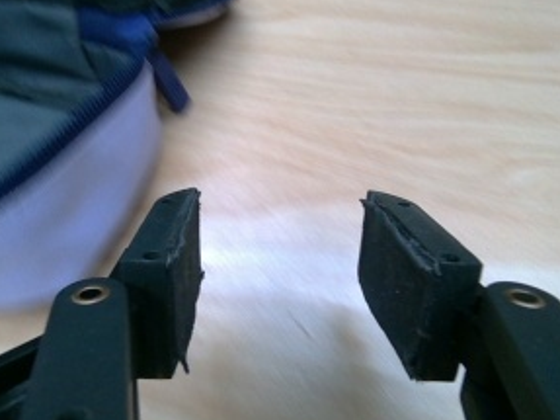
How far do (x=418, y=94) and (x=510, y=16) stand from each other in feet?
0.227

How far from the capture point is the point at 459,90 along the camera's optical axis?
0.172 metres

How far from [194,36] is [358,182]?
0.112 m

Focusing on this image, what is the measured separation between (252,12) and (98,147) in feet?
0.424

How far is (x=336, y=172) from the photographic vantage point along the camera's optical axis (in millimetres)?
152

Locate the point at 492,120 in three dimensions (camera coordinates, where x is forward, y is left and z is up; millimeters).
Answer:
(163, -78, 33)

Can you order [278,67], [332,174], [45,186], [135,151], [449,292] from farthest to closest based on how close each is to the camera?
[278,67] → [332,174] → [135,151] → [45,186] → [449,292]

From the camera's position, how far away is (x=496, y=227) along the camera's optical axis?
5.40 inches

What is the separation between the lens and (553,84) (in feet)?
0.566

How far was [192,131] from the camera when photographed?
165 millimetres

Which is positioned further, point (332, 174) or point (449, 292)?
point (332, 174)

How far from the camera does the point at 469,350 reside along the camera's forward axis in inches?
2.98

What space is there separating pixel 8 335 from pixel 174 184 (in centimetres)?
7.1

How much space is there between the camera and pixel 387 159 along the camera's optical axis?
6.07 inches

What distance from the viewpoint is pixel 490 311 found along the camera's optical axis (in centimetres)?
7.0

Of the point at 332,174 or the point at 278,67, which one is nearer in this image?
the point at 332,174

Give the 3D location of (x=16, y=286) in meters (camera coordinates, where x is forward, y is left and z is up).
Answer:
(0.106, 0.070, -0.020)

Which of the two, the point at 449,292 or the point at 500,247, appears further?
the point at 500,247

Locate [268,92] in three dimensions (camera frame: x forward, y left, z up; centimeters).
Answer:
(17.6, 0.5, 4.9)

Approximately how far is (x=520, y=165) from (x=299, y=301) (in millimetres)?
91

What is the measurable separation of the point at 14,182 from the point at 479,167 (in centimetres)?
14.2

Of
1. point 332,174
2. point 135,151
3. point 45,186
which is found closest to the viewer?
point 45,186

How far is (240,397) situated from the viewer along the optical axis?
110 mm
